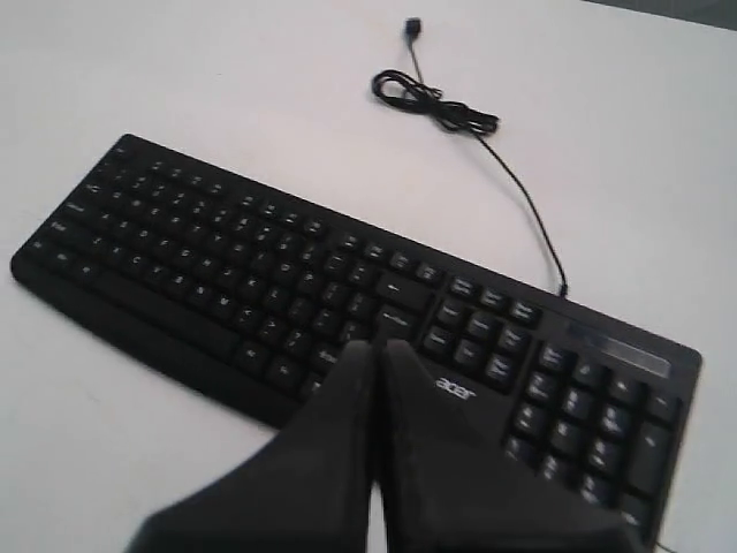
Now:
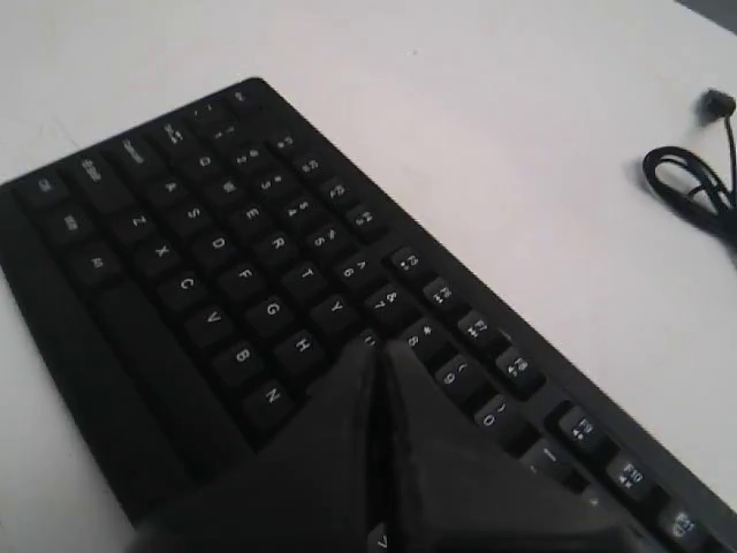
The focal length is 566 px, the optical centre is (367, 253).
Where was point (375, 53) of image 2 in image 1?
[197, 85]
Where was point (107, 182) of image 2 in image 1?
[69, 228]
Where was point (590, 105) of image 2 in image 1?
[338, 63]
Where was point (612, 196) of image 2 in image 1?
[361, 115]
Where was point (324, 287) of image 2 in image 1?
[206, 230]
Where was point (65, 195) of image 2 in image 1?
[50, 245]
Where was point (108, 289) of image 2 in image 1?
[97, 279]
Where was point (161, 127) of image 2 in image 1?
[84, 187]
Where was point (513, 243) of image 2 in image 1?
[310, 166]
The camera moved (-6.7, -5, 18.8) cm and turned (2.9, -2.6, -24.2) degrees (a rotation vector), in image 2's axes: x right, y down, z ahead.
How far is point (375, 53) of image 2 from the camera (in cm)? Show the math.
Match in image 1: (197, 85)
Lens distortion: small
Corrected for the turn = (197, 85) rotated by (-2.9, 2.6, 24.2) degrees = (302, 68)
Shift in x = 302 − 375 = -73 px
Pixels from centre = 302 − 367 = -65 px
Depth = (focal length × move right − pixels from centre × move ahead) ÷ shift = (566 × (-6.7) − (-65) × 18.8) ÷ (-73) = (-3792.2 − (-1222)) ÷ (-73) = -2570.2 ÷ (-73) = 35.2 cm
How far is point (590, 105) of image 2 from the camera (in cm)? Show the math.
Match in image 1: (338, 63)
Lens distortion: small
Corrected for the turn = (338, 63) rotated by (-2.9, 2.6, 24.2) degrees = (437, 103)
Shift in x = 437 − 590 = -153 px
Pixels from centre = 437 − 367 = 70 px
Depth = (focal length × move right − pixels from centre × move ahead) ÷ shift = (566 × (-6.7) − 70 × 18.8) ÷ (-153) = (-3792.2 − 1316) ÷ (-153) = -5108.2 ÷ (-153) = 33.4 cm
